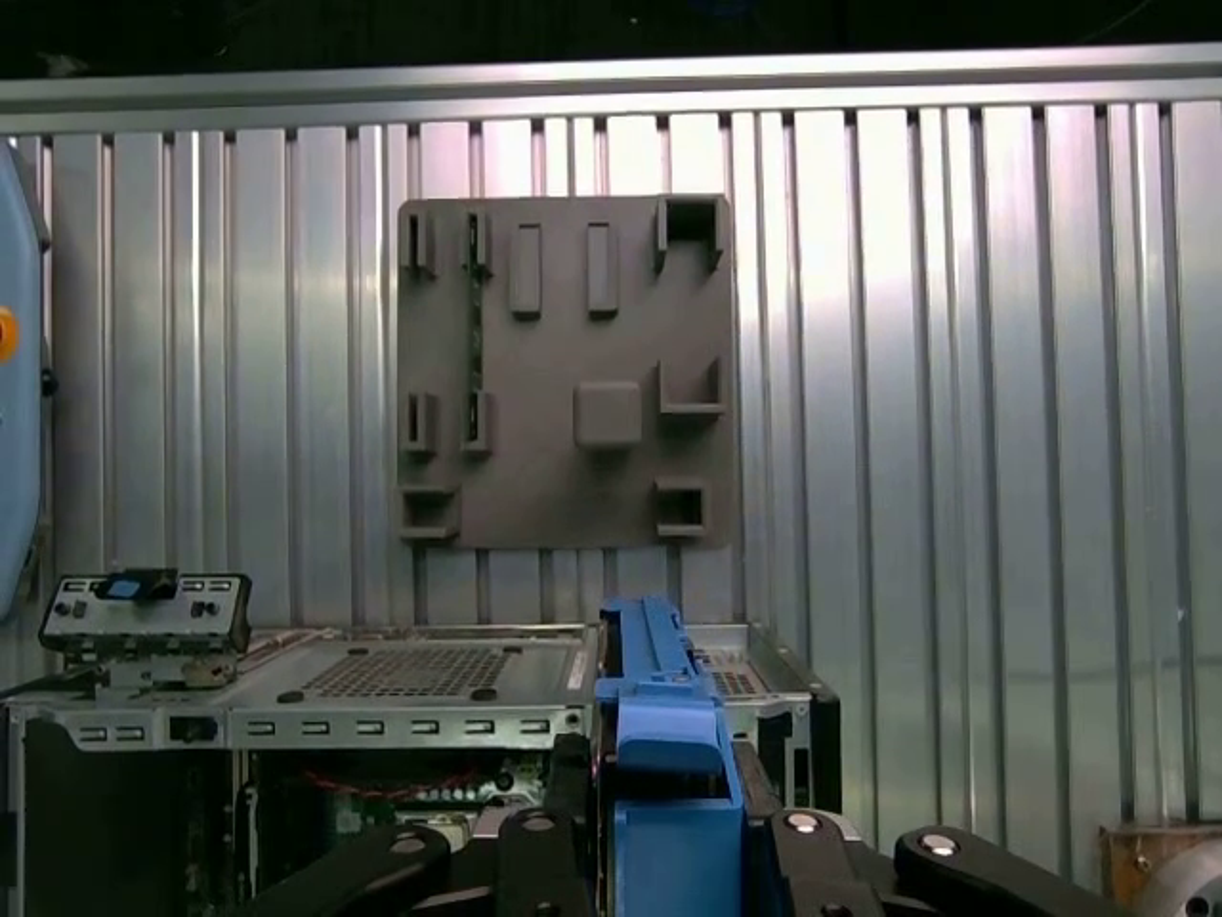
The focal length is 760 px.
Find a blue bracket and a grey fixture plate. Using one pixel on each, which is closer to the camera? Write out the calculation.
Blue bracket: at (676, 841), depth ~ 11.9 cm
Grey fixture plate: at (566, 323), depth ~ 46.4 cm
Depths: 11.9 < 46.4
Closer to the camera: blue bracket
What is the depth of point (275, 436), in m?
0.475
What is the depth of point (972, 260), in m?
0.474
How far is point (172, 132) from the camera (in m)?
0.481
